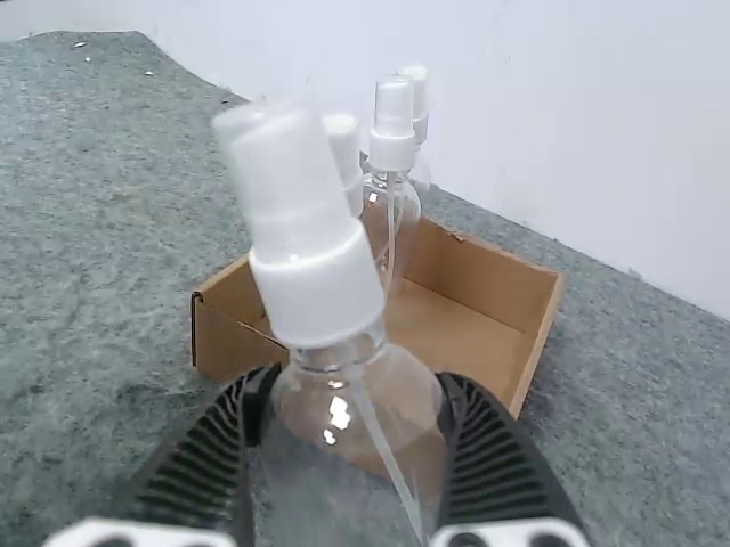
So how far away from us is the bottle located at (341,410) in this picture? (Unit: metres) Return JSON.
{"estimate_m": 0.107}
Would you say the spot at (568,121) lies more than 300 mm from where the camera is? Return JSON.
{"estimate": true}
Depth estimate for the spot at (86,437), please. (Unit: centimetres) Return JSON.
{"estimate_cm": 22.0}
